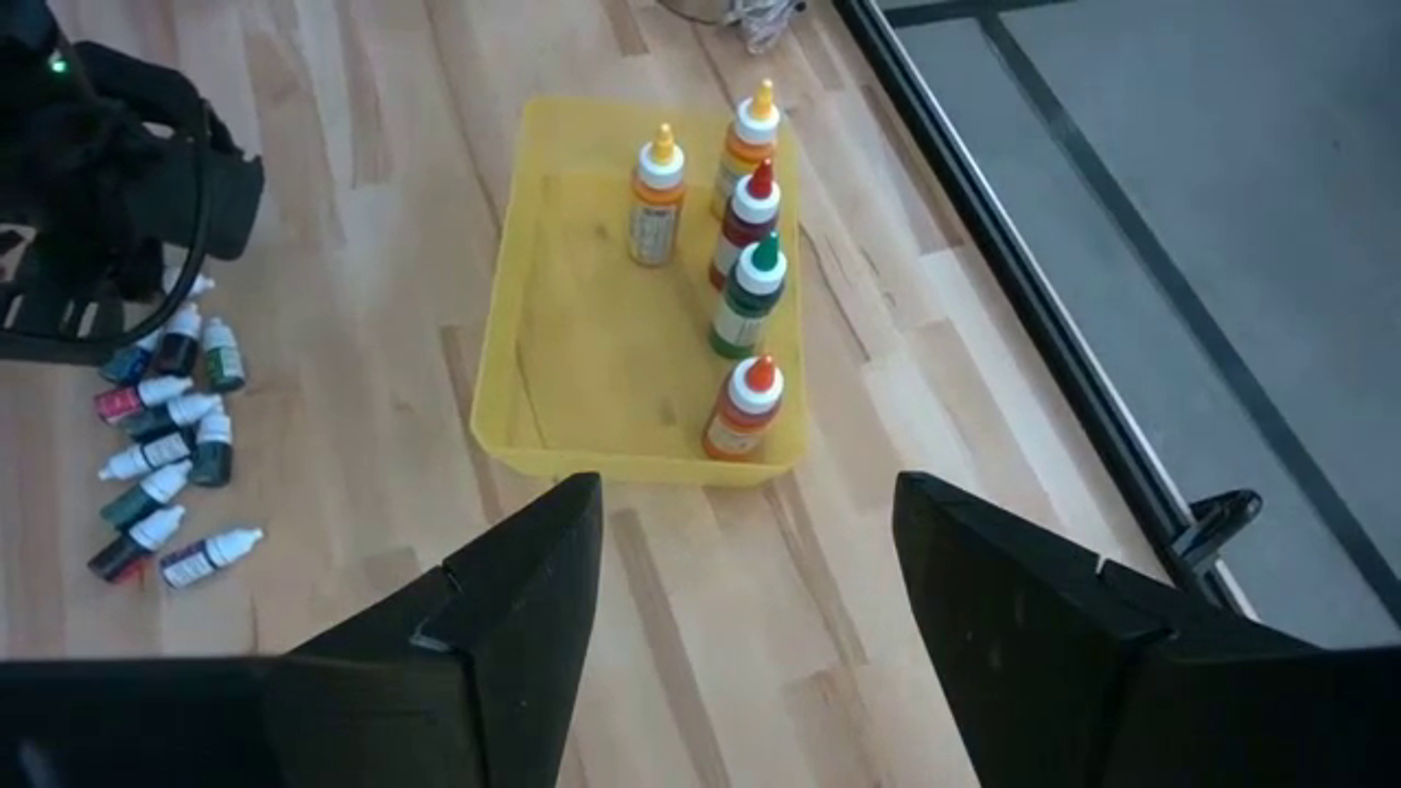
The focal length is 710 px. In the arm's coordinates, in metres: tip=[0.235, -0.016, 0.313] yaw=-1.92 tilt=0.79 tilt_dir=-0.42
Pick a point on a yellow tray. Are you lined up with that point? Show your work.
Yellow tray: at (548, 329)
Going straight down, the gripper lands at: (676, 658)
Offset right in the picture ≈ -0.089 m
Offset up in the picture ≈ 0.208 m
Picture right, in the arm's axes = (cos(yaw), sin(yaw)) = (cos(-1.92), sin(-1.92)) = (-0.342, -0.940)
Picture up, in the arm's axes = (-sin(yaw), cos(yaw)) = (0.940, -0.342)
Move = offset right × picture right + offset up × picture up = -0.089 × (-0.342, -0.940) + 0.208 × (0.940, -0.342) = (0.226, 0.013) m
New position = tip + move = (0.235, -0.016) + (0.226, 0.013) = (0.461, -0.003) m
Distance to move = √(0.226² + 0.013²) = 0.226 m
Lined up (within 0.02 m)? 0.226 ≥ 0.02, so no
